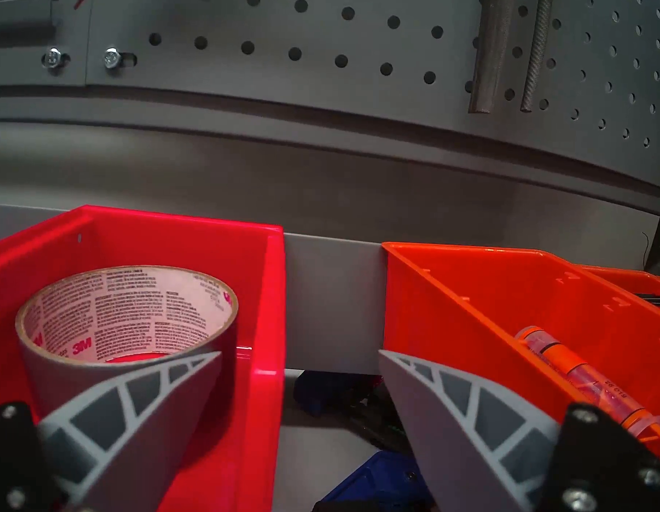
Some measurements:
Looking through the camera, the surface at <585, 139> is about twenty-two centimetres away.
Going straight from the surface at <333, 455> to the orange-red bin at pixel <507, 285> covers sixteen centimetres.
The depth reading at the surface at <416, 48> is nineteen centimetres.
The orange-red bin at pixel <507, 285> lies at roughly twenty centimetres from the camera.
